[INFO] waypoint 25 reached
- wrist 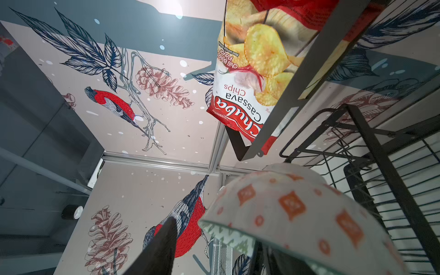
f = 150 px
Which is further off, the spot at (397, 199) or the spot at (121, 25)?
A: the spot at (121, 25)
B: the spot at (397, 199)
A: the spot at (121, 25)
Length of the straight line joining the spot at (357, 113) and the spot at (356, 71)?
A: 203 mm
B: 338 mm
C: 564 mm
A: 203 mm
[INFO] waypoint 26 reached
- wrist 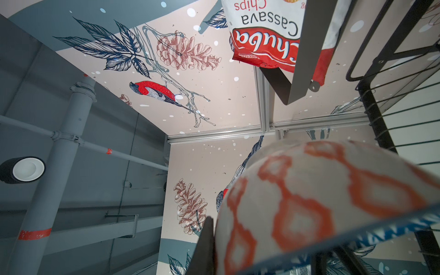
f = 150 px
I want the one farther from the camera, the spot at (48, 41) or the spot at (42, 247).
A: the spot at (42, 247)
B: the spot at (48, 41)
A: the spot at (42, 247)
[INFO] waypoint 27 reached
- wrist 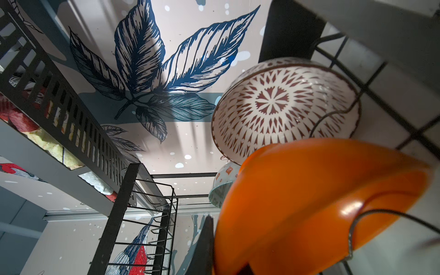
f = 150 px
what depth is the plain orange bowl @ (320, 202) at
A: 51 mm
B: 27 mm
A: 51 mm
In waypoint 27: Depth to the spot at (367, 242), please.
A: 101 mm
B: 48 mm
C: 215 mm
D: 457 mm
A: 101 mm
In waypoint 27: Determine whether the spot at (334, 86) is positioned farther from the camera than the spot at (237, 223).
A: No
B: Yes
B: Yes
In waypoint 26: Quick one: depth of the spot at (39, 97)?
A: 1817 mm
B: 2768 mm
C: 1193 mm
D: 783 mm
A: 1817 mm
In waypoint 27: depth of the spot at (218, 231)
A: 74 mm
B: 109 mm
A: 74 mm
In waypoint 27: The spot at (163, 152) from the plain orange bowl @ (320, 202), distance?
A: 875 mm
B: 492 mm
B: 492 mm
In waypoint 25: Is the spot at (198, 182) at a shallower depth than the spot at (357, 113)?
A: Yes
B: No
B: No
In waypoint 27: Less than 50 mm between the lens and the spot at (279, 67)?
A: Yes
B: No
B: No
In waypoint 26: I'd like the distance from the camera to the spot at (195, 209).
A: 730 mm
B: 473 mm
A: 730 mm
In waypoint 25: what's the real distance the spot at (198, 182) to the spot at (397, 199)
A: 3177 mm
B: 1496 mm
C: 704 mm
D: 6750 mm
C: 704 mm
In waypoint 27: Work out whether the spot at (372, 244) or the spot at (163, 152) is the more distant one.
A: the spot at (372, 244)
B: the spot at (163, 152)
B: the spot at (163, 152)
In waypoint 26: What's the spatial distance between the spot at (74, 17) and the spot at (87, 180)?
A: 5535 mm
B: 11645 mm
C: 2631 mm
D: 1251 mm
C: 2631 mm
